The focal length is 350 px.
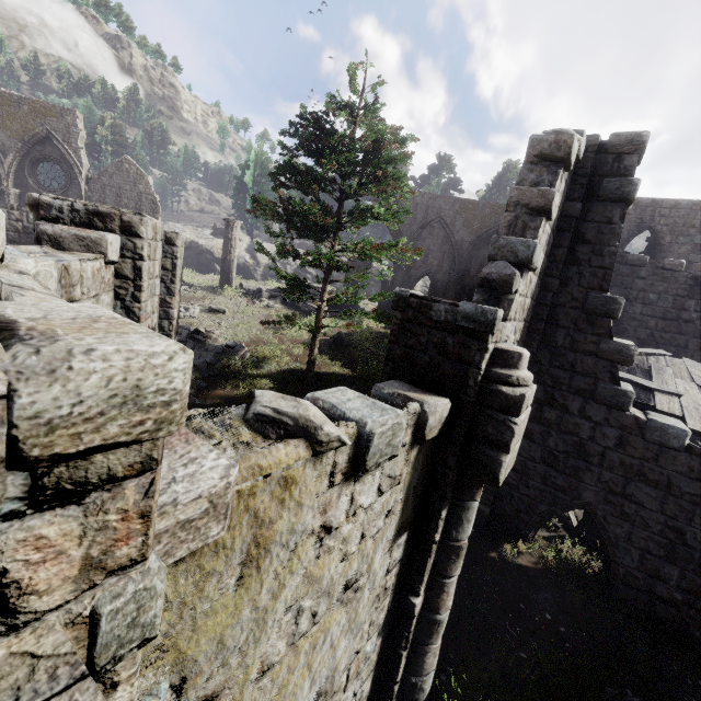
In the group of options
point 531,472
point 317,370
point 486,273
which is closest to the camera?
point 486,273

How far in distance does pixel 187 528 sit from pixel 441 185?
1877 inches

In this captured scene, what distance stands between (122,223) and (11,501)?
5.54 metres

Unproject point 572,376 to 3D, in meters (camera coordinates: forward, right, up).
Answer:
(8.11, 5.13, -0.60)

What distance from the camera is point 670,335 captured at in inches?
550

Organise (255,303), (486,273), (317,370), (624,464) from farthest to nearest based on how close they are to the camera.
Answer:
(255,303), (317,370), (624,464), (486,273)

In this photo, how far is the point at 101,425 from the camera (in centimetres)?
92

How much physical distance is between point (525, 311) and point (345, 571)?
6106 mm

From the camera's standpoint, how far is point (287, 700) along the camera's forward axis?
3.05 metres

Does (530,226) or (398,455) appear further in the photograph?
(530,226)

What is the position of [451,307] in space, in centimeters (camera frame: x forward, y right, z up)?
(430, 124, 53)

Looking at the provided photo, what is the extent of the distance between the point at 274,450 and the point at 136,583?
3.21 feet

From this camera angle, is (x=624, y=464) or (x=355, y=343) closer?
(x=624, y=464)

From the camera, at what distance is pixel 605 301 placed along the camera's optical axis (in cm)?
764

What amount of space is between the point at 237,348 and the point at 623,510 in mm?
14163

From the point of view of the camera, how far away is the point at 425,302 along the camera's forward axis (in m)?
4.48

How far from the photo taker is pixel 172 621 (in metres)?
1.76

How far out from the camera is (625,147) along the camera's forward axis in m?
7.34

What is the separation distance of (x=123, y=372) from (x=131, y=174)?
89.0ft

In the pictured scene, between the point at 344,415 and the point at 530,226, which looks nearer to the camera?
the point at 344,415

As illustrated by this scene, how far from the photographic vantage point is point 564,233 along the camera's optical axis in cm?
781

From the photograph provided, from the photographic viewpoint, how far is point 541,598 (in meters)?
7.71

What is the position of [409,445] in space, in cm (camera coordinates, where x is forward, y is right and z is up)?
(374, 62, -101)
